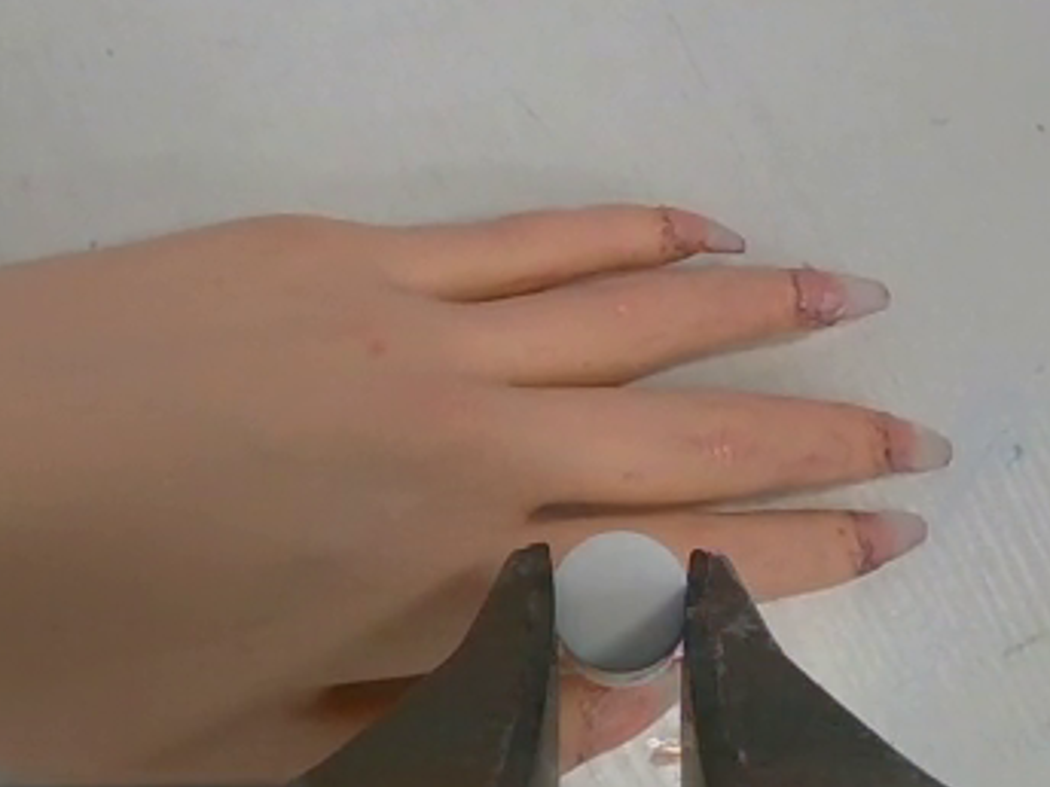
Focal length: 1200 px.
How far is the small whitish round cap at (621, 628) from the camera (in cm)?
12.6
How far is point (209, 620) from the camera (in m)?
0.152
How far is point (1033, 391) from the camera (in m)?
0.234
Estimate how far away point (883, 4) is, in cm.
24.8
